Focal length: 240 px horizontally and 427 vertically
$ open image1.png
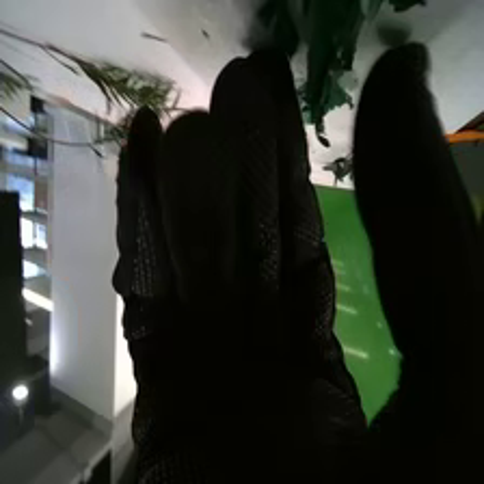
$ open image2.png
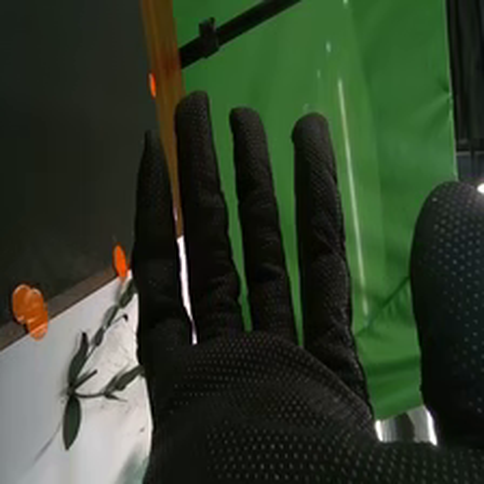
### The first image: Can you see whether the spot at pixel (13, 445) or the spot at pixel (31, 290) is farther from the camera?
the spot at pixel (31, 290)

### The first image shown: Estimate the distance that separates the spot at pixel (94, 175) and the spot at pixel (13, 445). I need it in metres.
1.83 m

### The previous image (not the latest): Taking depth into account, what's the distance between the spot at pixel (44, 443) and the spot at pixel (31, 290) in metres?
1.66 m

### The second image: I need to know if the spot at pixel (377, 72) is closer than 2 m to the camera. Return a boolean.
true

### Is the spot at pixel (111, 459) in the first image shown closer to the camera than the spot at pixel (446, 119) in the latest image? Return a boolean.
false

